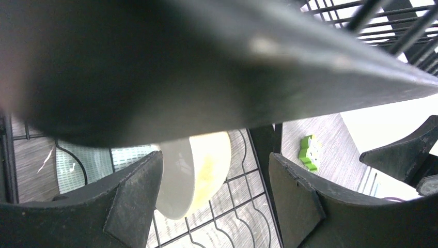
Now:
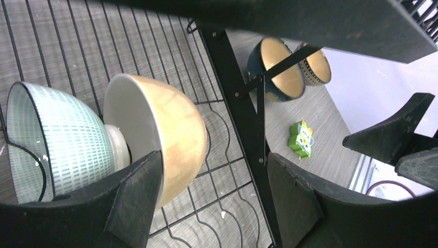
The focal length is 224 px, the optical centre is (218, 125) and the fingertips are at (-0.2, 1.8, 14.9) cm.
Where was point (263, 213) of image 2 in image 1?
[273, 222]
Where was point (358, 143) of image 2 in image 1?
[375, 160]
